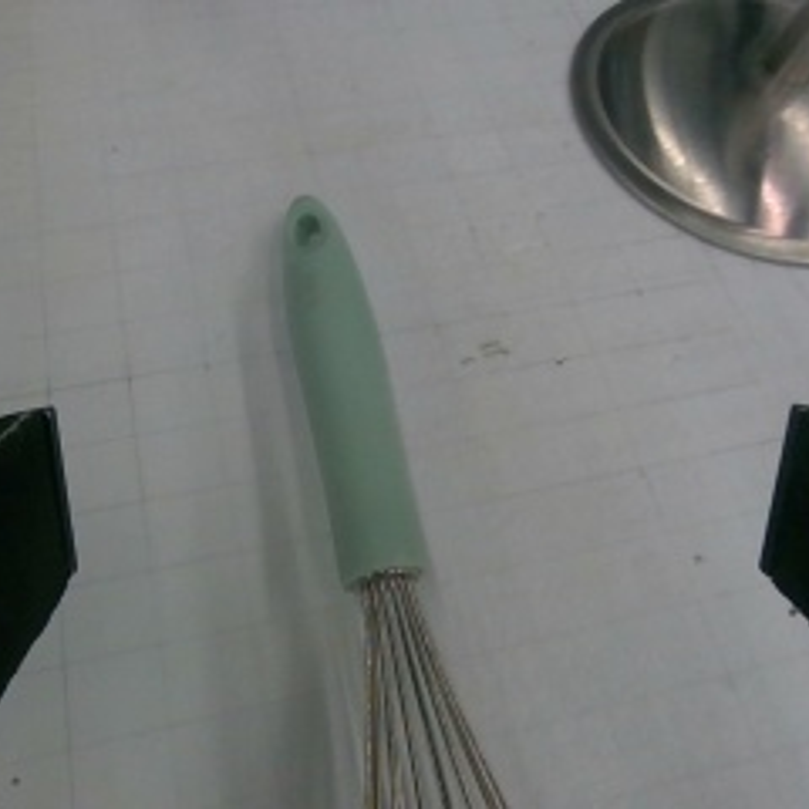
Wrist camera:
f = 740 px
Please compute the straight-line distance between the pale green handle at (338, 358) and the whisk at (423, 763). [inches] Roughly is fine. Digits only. 4
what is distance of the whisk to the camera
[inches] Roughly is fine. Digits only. 7
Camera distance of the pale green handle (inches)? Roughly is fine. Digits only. 8
